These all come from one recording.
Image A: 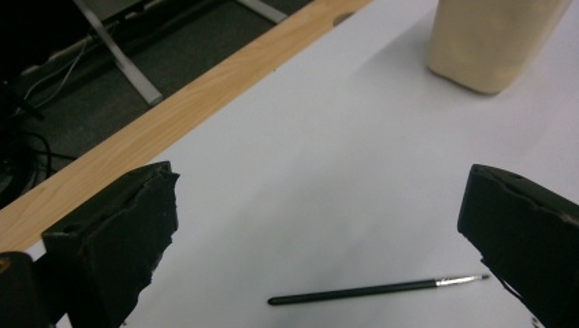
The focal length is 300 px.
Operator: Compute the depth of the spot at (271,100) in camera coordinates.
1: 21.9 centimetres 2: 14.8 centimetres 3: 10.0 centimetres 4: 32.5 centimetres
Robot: 4
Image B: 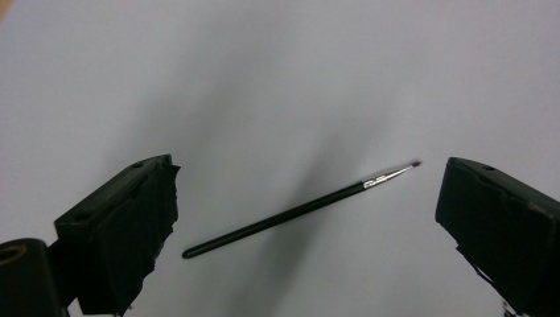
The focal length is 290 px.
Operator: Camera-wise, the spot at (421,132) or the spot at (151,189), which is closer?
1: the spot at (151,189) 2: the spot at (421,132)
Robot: 1
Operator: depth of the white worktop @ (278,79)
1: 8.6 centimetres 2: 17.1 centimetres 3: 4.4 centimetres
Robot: 2
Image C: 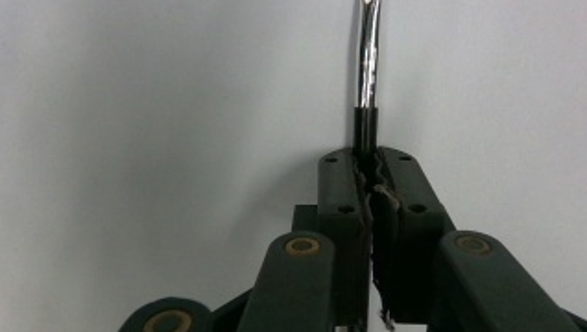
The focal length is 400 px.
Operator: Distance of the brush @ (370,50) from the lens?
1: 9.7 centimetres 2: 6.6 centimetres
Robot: 1
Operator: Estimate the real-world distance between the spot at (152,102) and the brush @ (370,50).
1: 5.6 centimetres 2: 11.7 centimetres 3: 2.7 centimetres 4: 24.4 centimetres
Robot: 1
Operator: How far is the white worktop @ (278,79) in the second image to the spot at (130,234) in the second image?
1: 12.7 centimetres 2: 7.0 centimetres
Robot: 1
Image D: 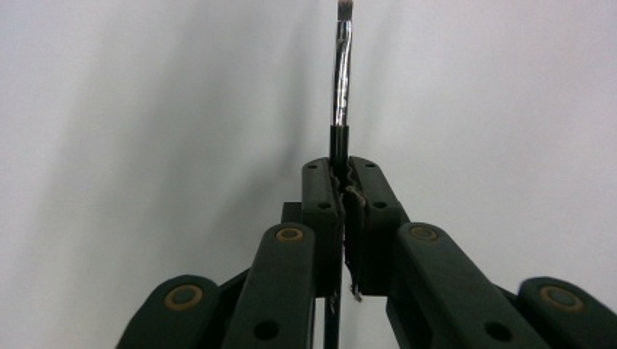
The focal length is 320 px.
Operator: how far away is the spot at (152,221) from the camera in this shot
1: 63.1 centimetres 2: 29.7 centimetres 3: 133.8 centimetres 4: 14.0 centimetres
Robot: 4
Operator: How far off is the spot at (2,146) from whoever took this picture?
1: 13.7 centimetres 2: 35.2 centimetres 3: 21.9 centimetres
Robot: 1
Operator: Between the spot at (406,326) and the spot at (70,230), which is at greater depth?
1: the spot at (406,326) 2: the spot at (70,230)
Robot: 2
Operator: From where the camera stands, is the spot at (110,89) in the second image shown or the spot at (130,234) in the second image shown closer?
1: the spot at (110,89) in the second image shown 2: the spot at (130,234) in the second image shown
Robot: 2
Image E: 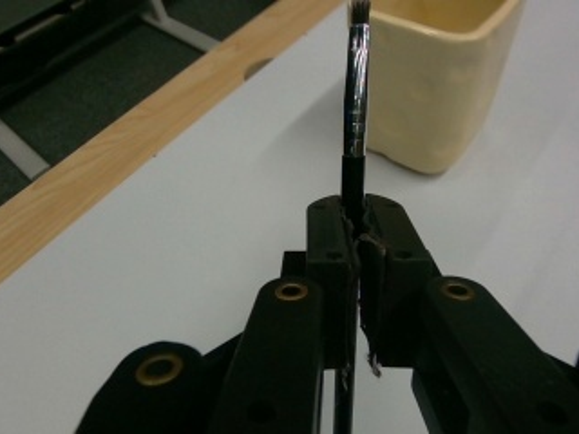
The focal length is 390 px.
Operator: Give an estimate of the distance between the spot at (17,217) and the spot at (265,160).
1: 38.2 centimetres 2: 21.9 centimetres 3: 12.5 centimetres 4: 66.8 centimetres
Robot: 2
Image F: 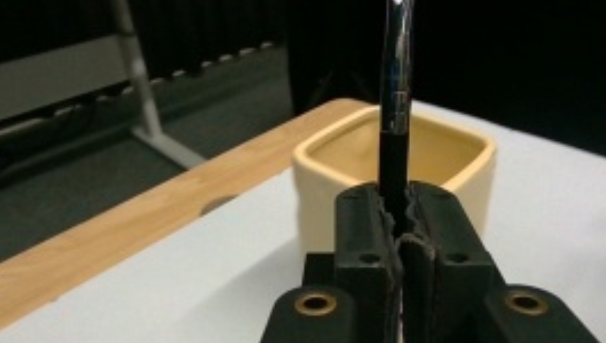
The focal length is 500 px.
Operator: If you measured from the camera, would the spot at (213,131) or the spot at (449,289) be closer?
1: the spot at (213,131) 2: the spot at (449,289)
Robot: 2
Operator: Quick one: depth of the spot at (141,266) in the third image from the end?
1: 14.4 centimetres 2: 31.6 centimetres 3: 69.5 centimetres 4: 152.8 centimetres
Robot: 1
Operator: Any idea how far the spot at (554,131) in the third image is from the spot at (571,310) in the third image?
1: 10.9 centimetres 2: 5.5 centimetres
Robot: 2
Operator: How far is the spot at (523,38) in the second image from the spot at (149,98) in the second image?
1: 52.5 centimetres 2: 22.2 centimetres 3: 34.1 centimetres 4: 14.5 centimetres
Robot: 2
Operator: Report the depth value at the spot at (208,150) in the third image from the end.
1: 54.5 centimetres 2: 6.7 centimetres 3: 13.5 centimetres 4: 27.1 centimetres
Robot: 3
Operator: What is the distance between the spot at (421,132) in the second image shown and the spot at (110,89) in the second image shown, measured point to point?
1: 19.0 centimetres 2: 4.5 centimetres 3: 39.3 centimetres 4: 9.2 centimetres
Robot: 1
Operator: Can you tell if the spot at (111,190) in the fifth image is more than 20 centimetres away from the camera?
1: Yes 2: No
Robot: 1
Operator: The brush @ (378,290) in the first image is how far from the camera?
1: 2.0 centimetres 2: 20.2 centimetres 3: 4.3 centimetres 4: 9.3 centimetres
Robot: 2
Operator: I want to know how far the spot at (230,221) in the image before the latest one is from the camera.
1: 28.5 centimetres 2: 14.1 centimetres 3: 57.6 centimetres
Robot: 1
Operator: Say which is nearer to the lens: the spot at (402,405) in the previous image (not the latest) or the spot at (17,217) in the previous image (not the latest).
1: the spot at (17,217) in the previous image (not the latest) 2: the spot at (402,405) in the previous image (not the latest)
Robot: 2
